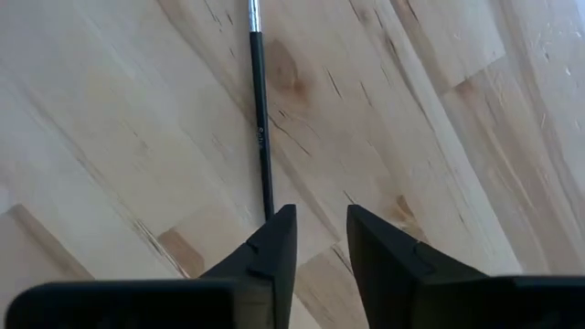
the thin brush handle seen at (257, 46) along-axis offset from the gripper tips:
6.3cm
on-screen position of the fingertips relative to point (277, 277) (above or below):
Above
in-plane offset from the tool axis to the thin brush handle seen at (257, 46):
Left by 3.1cm; up by 5.9cm
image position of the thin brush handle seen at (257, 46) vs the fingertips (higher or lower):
Higher
